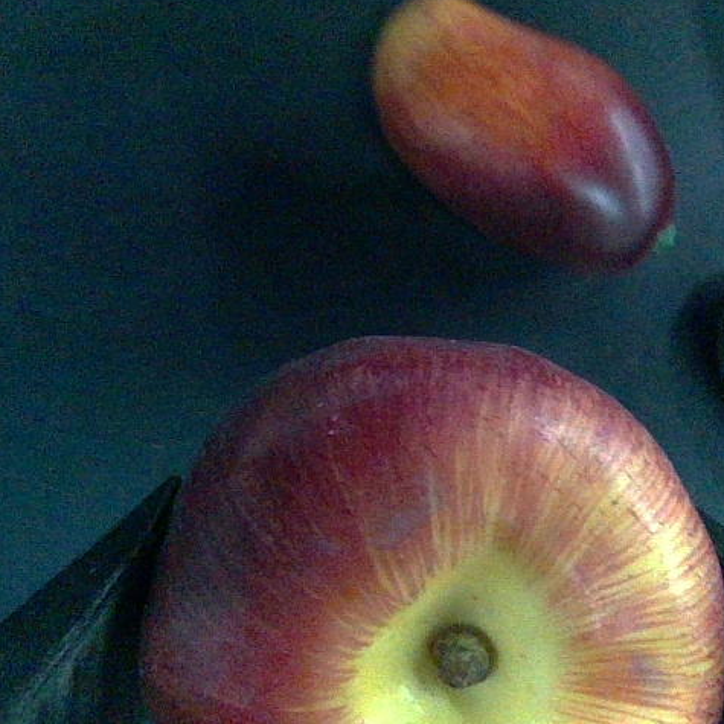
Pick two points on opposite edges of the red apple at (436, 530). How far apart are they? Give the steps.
Physical size ~ 6.2 cm
Edge pixels: (169, 530), (704, 530)
Size in the image = 704 - 169 = 535 px
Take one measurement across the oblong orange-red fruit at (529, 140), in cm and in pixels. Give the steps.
Physical size ~ 10.7 cm
Edge pixels: (373, 71), (672, 204)
Size in the image = sqrt((672 - 373)**2 + (204 - 71)**2) = 327 px
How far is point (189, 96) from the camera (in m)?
0.236
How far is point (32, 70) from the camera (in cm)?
24.1
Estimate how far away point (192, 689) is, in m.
0.062
